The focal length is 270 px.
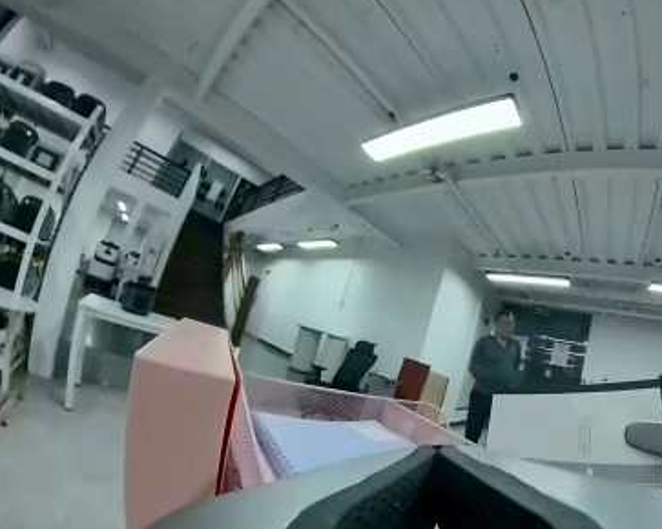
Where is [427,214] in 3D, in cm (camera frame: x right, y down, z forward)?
(120.5, -68.1, 342.8)

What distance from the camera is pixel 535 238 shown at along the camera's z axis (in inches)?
109.13

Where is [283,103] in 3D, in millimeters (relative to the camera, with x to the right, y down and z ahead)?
(-513, -1508, 2605)

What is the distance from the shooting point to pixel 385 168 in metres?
2.940

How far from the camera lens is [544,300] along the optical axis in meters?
3.653

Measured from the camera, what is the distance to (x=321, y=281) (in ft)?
17.030

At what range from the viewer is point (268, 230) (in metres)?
5.980

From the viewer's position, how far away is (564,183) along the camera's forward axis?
1832mm

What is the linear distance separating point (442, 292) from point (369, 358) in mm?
1320

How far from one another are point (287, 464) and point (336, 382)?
130.46 inches

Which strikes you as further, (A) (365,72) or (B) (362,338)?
(B) (362,338)

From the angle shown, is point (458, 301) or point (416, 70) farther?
point (458, 301)

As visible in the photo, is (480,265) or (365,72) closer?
(365,72)

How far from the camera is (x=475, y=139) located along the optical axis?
1.989 metres

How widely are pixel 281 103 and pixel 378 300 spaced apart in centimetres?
280.5

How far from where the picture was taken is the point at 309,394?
0.364 meters

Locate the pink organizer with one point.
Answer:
(175, 431)

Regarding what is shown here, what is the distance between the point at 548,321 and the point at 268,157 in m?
4.888
